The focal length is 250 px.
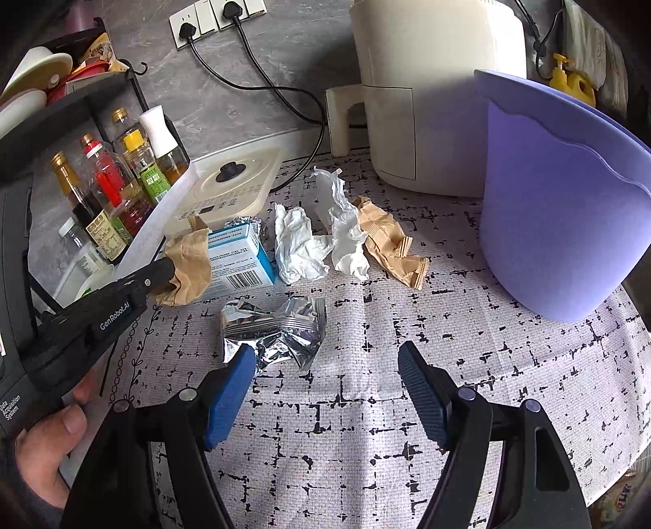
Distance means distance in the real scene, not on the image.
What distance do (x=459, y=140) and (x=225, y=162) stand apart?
0.418 meters

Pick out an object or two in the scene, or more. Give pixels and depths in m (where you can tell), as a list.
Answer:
- silver foil packet (277, 330): 0.165 m
- purple bucket (562, 212)

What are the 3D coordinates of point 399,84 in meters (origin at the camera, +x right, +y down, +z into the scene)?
(0.073, -0.191, 0.182)

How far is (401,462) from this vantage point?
12.0 centimetres

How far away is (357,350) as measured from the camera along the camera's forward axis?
177mm

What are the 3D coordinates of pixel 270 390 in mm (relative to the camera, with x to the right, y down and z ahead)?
(-40, 81, 168)

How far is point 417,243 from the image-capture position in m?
0.235

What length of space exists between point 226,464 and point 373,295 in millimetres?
180

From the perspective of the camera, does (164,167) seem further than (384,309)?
Yes

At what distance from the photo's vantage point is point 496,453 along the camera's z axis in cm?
10.3

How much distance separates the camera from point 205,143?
420 mm

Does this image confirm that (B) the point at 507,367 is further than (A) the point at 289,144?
No

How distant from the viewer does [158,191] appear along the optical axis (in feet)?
1.211

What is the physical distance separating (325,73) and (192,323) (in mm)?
435

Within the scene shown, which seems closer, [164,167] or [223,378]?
[223,378]

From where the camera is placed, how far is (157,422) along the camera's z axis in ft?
0.186

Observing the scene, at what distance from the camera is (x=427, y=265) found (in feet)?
0.664

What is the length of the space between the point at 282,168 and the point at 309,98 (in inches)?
5.64
